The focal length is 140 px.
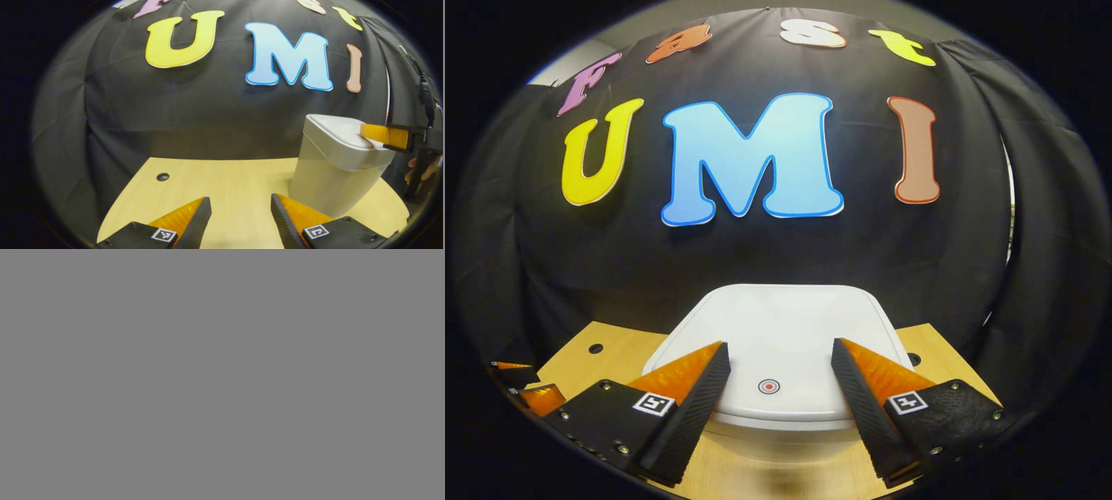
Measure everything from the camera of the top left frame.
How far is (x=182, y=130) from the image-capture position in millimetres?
563

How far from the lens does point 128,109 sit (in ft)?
1.742

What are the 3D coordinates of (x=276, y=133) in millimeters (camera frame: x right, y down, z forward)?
(235, 42, 559)

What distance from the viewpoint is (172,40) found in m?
0.432

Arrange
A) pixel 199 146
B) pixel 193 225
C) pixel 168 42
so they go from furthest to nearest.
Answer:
pixel 199 146 → pixel 168 42 → pixel 193 225

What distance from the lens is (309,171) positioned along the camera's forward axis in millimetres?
265

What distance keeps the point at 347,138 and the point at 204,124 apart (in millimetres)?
480

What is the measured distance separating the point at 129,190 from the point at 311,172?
61.1 cm

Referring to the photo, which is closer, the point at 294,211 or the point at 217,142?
the point at 294,211

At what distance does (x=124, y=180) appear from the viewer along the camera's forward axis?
0.689 m

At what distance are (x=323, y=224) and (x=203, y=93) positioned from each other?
20.38 inches

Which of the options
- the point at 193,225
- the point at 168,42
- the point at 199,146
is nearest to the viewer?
the point at 193,225

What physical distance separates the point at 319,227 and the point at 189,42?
0.611 m

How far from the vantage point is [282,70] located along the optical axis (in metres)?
0.465

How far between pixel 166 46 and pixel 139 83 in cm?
20.2

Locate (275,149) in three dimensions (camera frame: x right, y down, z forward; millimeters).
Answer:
(249, 129, 593)

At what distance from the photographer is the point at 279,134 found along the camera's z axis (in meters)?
0.562

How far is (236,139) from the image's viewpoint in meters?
0.577

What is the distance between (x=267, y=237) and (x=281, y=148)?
0.453 m

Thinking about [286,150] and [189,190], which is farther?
[286,150]

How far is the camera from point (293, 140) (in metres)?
0.573

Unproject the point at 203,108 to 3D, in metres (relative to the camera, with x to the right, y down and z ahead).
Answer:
(-0.069, -0.070, 0.527)

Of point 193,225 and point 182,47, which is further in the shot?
point 182,47
